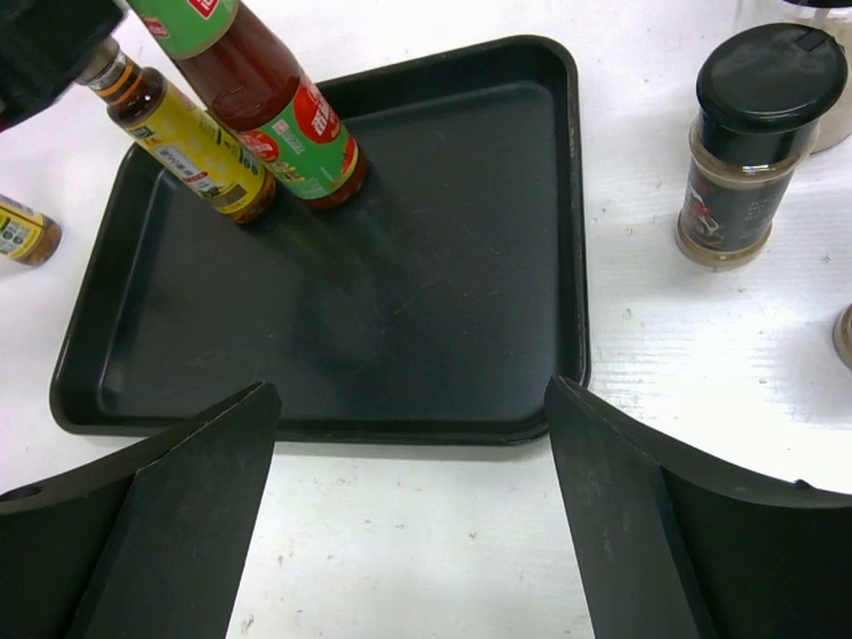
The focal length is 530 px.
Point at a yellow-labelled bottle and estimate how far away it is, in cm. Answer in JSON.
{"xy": [31, 236], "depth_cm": 41.4}
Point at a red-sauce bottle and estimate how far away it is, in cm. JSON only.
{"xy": [241, 69], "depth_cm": 24.6}
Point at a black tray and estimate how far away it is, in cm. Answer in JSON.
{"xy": [413, 316], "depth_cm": 29.5}
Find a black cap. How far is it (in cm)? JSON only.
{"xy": [776, 76], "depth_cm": 16.0}
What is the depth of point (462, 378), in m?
0.272
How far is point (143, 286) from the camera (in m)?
0.381
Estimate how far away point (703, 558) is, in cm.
6.4
